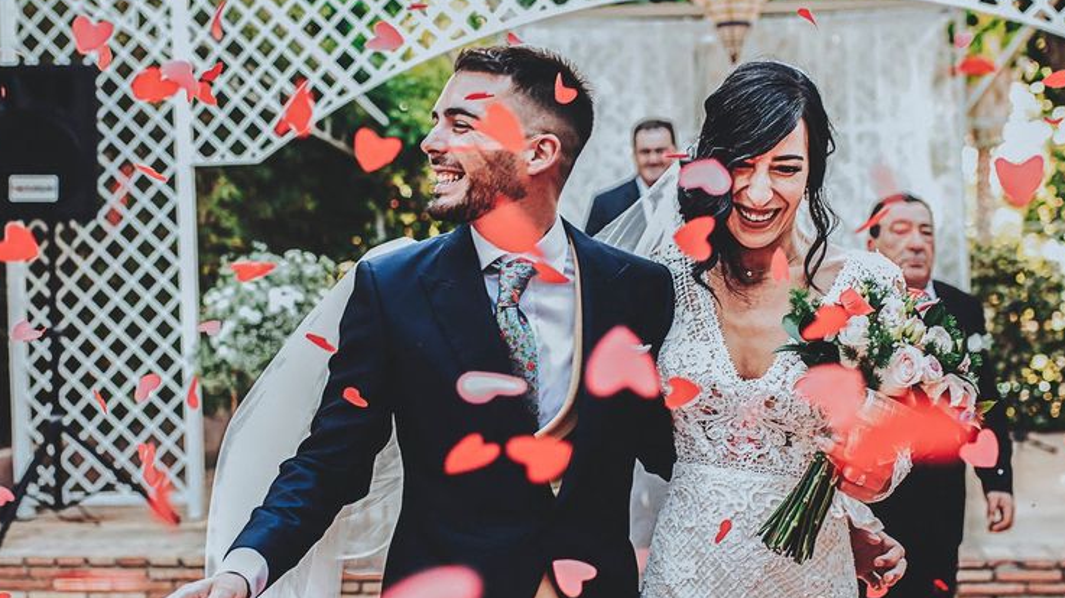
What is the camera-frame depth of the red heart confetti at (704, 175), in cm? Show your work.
Opposite edges: (678, 180), (731, 180)
Real size across the line of sight ≈ 11.1 cm
Size in the image = 731 - 678 = 53 px
Focal length ≈ 1360 px
Depth = focal length * real size / size in the image = 1360 * 11.1 / 53 = 284.8 cm
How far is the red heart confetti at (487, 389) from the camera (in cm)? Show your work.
Opposite edges: (455, 387), (528, 387)
Real size across the line of sight ≈ 13.3 cm
Size in the image = 528 - 455 = 73 px
Depth = focal length * real size / size in the image = 1360 * 13.3 / 73 = 247.8 cm
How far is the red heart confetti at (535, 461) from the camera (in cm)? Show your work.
Opposite edges: (505, 453), (572, 453)
Real size across the line of sight ≈ 12.1 cm
Size in the image = 572 - 505 = 67 px
Depth = focal length * real size / size in the image = 1360 * 12.1 / 67 = 245.6 cm
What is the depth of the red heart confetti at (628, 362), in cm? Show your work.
Opposite edges: (585, 374), (659, 374)
Real size across the line of sight ≈ 14.4 cm
Size in the image = 659 - 585 = 74 px
Depth = focal length * real size / size in the image = 1360 * 14.4 / 74 = 264.6 cm
